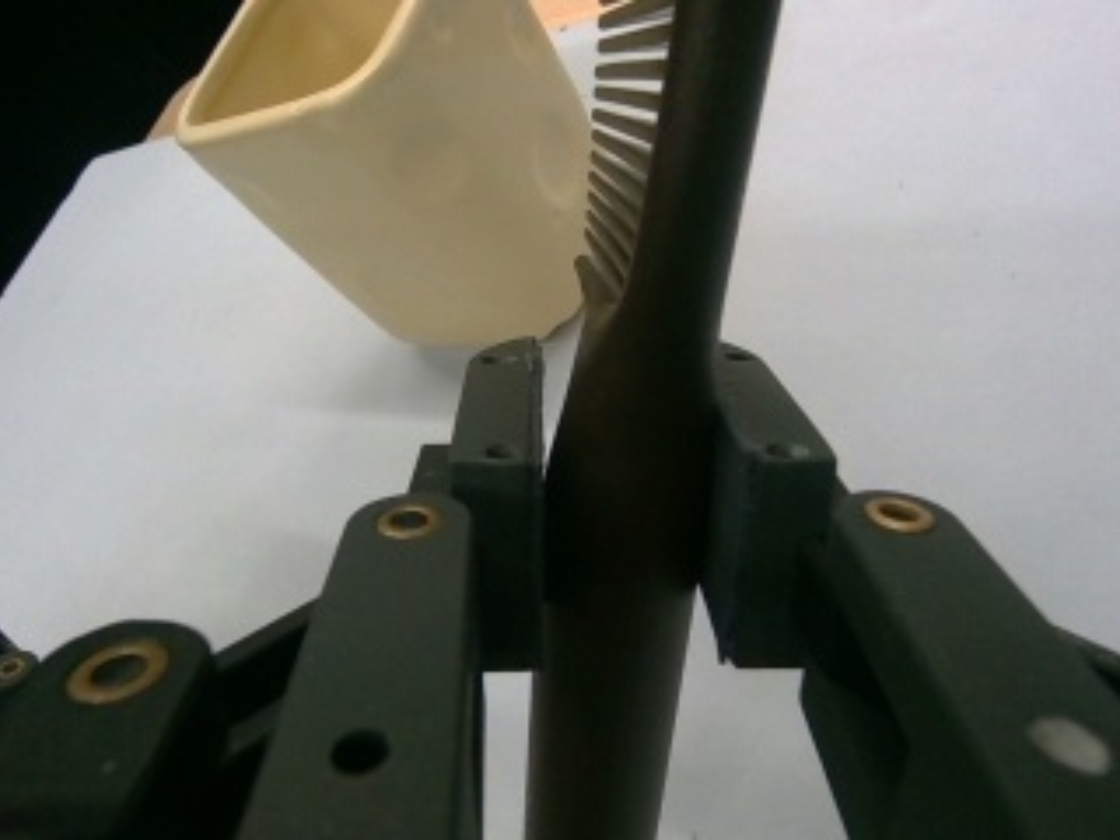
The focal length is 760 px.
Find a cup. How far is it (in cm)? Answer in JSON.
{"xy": [383, 120], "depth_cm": 18.0}
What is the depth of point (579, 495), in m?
0.088
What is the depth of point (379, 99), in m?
0.176
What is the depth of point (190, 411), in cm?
34.2
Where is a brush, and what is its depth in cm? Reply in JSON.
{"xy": [684, 50], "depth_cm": 7.3}
